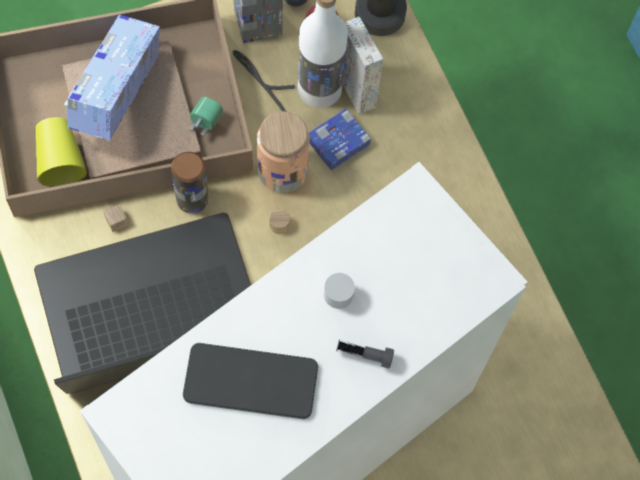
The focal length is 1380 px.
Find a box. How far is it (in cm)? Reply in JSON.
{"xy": [113, 77], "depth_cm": 219.7}
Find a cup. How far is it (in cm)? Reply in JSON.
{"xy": [57, 154], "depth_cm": 220.6}
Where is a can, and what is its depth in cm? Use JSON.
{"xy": [190, 182], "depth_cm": 214.2}
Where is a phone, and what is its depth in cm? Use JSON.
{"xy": [250, 380], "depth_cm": 165.1}
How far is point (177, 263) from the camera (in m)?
2.217
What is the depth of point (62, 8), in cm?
314.4
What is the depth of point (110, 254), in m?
2.218
